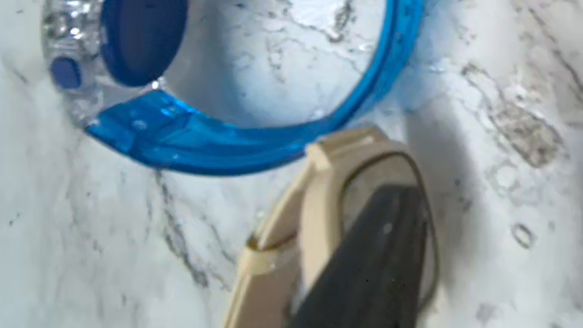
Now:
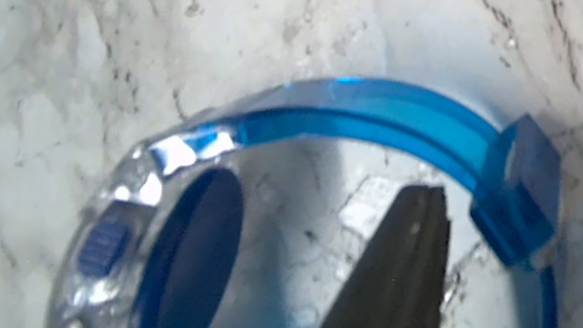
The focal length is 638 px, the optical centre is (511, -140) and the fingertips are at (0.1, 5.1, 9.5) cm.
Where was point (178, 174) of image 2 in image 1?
out of view
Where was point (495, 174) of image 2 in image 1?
out of view
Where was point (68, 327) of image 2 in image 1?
[54, 17]
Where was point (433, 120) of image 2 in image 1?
out of view
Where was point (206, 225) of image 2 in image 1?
out of view
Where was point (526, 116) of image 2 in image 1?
out of view
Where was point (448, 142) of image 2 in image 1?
out of view
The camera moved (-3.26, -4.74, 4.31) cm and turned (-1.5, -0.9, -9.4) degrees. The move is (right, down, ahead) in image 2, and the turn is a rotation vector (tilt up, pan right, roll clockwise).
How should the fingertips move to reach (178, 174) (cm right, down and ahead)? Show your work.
Same point in image 1: out of view, so can't triangulate
Estimated depth: about 10.0 cm
Right of the camera: about -5.2 cm
Down from the camera: about 4.6 cm
From the fingertips = (right, down, depth) - fingertips = (-5.2, 4.6, 10.0) - (0.1, 5.1, 9.5) = (-5.3, -0.5, 0.5) cm
Would the fingertips close on that exact spot? no
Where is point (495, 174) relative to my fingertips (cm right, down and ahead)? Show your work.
Same point in image 1: out of view, so can't triangulate
Estimated depth: about 9.8 cm
Right of the camera: about -0.2 cm
Down from the camera: about 4.5 cm
From the fingertips = (right, down, depth) - fingertips = (-0.2, 4.5, 9.8) - (0.1, 5.1, 9.5) = (-0.3, -0.6, 0.3) cm
Would the fingertips close on that exact spot? yes
